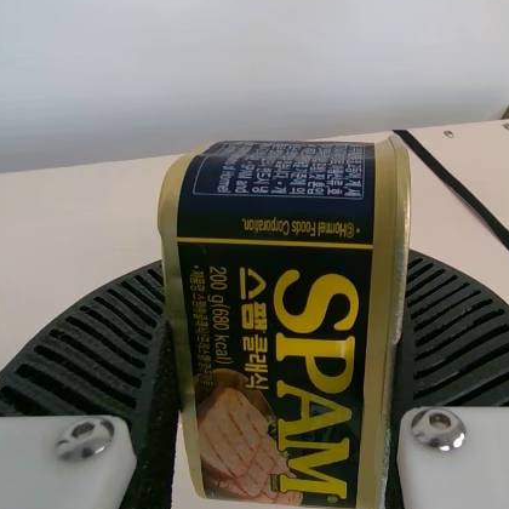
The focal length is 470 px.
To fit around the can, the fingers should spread 4.6 centimeters.
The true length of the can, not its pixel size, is 8.4 centimeters.
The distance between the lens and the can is 8.9 centimeters.
